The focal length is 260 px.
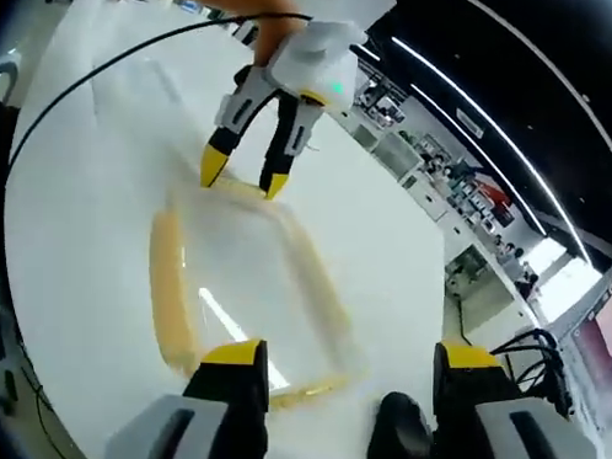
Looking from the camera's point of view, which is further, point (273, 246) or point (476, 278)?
point (476, 278)

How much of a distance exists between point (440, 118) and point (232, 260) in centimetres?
518.9

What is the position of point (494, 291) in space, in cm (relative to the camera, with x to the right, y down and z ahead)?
(214.0, 72.3, 235.2)

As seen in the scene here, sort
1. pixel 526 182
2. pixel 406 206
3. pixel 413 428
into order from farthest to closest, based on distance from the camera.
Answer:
pixel 526 182, pixel 406 206, pixel 413 428

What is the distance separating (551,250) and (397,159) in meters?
4.585

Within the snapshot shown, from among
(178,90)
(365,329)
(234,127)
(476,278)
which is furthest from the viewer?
(476,278)

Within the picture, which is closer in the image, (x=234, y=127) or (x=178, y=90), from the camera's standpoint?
(x=234, y=127)

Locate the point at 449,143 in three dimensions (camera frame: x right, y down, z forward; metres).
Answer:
(2.662, -1.678, 4.205)

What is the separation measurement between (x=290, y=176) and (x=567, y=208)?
5.624 meters

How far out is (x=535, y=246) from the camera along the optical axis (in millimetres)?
3787

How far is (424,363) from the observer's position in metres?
0.251

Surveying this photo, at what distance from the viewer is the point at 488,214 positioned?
13.639 feet

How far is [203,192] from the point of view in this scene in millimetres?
268

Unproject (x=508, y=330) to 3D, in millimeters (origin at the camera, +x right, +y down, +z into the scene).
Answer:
(2067, 1084, 1956)

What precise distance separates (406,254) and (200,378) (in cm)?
49.5

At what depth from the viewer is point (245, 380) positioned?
75 mm

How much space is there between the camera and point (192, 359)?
0.131 metres

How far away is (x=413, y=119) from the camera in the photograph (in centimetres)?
437.0

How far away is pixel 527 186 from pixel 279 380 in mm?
5552

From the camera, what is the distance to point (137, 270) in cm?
15.5

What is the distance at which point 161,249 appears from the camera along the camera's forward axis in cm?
17.8

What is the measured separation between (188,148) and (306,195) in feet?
0.680

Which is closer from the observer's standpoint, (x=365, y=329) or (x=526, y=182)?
(x=365, y=329)
